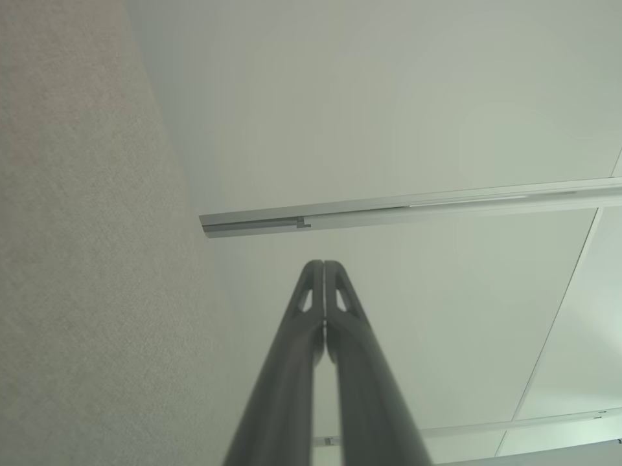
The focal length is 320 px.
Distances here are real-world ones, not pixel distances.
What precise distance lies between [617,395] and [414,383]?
865 mm

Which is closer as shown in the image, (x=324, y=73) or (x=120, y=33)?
(x=120, y=33)

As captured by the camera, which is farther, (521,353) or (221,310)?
(521,353)

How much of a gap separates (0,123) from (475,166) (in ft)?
2.598

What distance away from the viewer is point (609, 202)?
29.49 inches

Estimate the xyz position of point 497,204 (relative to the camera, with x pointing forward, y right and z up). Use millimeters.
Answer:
(767, 467, 73)

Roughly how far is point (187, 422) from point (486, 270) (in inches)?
32.82

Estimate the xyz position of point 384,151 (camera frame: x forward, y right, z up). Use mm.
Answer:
(723, 169, 186)

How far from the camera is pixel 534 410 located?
3.867 feet

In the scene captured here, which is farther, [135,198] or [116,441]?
[135,198]

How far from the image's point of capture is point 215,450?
1.214ft

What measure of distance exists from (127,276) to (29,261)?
8.5 centimetres

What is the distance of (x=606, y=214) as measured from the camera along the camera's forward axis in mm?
772

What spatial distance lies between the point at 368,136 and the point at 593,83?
1.603ft

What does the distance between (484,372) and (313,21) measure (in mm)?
1178

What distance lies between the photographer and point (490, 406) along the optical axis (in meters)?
1.164

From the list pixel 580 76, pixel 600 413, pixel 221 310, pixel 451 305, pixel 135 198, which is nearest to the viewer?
pixel 135 198

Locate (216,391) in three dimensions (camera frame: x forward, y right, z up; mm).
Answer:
(404, -121, -202)

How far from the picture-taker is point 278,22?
2.013ft

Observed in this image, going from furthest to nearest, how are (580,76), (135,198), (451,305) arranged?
(451,305), (580,76), (135,198)

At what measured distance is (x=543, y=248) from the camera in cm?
82.5

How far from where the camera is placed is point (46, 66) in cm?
20.3

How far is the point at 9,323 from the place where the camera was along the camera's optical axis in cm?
15.6
